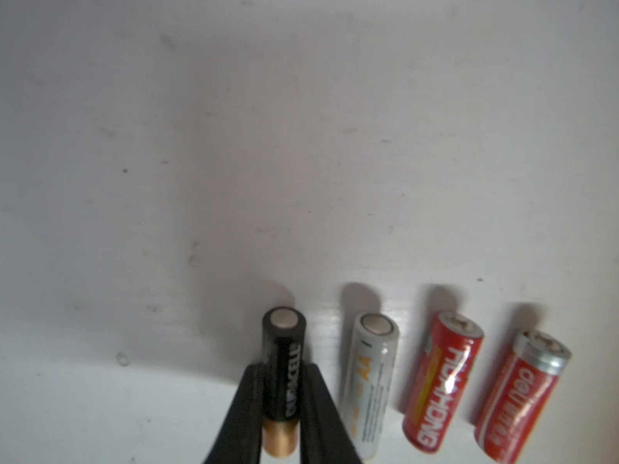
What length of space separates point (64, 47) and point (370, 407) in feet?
0.42

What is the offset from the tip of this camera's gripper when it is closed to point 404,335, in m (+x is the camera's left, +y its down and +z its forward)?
(-0.043, -0.015, 0.001)

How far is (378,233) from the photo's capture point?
8.3cm

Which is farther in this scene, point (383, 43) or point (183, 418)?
point (183, 418)

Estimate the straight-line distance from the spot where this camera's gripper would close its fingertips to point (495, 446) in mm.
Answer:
82

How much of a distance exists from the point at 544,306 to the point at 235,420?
0.354 ft

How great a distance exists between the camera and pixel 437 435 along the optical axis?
0.10 meters

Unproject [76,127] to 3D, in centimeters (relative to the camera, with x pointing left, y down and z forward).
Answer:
(6.1, -2.6, 6.2)

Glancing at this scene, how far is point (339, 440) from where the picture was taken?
63 mm

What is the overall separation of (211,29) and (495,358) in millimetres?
137

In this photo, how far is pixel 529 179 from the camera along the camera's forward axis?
83 millimetres

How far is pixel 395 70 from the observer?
0.07m

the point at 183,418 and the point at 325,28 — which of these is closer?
the point at 325,28

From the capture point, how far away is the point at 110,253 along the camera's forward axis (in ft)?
0.24

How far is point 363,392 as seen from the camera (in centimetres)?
8.6

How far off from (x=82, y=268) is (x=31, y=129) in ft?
0.12

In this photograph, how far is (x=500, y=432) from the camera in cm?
10.3

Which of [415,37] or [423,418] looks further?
[423,418]

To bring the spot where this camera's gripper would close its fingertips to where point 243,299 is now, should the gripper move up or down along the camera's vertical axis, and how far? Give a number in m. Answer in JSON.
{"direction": "up", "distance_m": 0.028}

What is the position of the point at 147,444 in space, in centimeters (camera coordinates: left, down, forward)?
(6.4, 7.9, 9.8)

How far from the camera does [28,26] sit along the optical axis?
0.05 meters

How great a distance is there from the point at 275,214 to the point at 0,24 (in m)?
0.08

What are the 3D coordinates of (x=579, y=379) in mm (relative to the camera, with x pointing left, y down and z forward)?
(-104, 54, 114)

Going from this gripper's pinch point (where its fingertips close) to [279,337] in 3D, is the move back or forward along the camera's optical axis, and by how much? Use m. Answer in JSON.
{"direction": "back", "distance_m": 0.021}

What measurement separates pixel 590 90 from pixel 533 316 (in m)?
0.07
